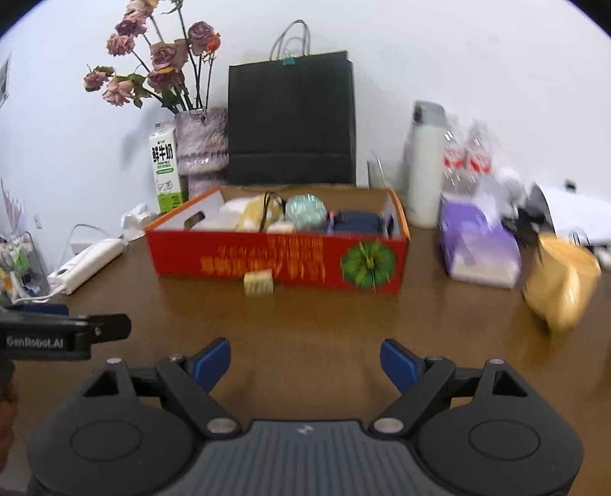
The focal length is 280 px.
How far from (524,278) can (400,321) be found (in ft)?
0.772

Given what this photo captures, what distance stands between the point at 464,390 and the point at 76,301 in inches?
17.87

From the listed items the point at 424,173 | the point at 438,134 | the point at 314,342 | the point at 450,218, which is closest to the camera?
the point at 314,342

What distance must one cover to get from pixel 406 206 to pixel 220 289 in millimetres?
375

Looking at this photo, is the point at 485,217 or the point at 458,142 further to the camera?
the point at 458,142

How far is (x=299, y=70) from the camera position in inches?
16.89

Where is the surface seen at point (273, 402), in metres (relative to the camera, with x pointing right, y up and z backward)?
(-0.025, -0.094, -0.194)

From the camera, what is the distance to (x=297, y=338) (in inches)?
10.05

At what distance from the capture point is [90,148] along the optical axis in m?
0.724

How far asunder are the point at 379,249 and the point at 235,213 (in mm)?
273

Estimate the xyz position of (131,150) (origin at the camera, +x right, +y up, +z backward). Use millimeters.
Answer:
(-544, 387, -696)

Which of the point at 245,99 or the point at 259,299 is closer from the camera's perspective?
the point at 259,299

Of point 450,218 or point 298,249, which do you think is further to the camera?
point 450,218

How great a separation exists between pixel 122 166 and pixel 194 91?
44.3 centimetres

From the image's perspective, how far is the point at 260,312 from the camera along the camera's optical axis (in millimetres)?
290

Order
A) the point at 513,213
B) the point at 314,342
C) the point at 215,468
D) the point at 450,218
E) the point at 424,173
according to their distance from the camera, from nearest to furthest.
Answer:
the point at 215,468, the point at 314,342, the point at 450,218, the point at 424,173, the point at 513,213

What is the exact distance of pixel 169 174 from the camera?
0.600 m

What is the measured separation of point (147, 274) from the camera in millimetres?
371

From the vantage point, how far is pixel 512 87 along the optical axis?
398 mm

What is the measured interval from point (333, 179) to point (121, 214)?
771 mm

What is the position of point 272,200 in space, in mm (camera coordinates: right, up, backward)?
(-59, 125, -460)

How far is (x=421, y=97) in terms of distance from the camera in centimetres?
48.1

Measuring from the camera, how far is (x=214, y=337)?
258mm
